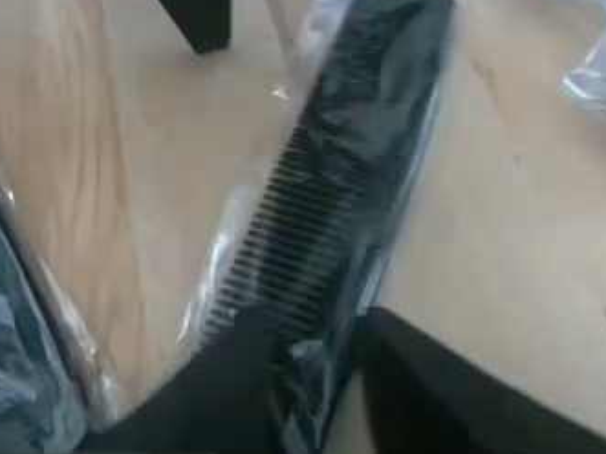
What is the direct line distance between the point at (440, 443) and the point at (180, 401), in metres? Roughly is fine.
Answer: ~0.03 m
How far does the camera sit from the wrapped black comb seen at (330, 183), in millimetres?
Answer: ~122 mm
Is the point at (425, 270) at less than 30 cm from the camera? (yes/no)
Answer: Yes
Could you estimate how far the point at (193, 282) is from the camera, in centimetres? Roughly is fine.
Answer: ~11 cm
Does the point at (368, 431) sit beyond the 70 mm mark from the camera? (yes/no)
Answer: Yes
